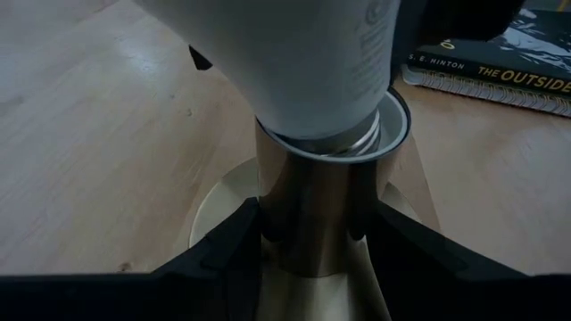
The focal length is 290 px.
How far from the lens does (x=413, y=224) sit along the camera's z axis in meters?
0.083

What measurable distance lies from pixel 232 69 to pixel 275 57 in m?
0.011

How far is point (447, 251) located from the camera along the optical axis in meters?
0.067

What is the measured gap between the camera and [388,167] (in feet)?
0.257

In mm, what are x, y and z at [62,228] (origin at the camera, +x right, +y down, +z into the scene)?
(-105, 31, 133)

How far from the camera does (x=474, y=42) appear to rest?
0.914 ft

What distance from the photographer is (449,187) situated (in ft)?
0.587

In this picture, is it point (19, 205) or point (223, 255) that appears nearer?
point (223, 255)

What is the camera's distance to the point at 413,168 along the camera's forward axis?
0.613 feet

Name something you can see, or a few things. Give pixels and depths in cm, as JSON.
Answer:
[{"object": "metal socket tube", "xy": [312, 214], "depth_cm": 8.5}]

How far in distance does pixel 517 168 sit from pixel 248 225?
0.687 feet

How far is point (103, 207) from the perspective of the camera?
143mm

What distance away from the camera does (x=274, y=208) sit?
9.2 cm

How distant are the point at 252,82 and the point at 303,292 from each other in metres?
0.087

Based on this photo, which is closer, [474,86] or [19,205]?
[19,205]

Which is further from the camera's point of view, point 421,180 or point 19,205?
point 421,180

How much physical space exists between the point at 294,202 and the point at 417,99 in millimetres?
210

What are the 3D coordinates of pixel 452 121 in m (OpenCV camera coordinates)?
(0.134, -0.033, 0.232)
